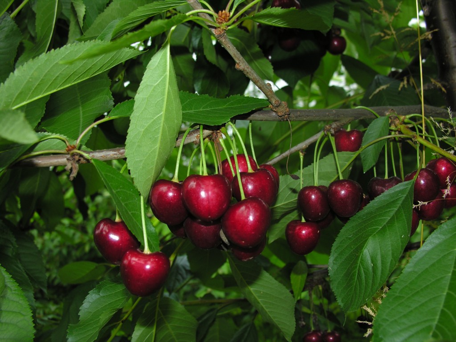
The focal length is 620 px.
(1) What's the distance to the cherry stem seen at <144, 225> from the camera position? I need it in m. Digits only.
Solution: 0.296
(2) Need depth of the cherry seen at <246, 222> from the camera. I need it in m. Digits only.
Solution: 0.288
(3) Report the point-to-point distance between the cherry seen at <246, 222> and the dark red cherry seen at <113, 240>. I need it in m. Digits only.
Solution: 0.072
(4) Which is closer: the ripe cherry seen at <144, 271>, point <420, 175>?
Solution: ripe cherry seen at <144, 271>
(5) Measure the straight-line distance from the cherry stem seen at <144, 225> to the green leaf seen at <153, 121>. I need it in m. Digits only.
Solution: 0.050
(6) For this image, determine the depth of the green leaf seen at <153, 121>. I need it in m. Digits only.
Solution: 0.289
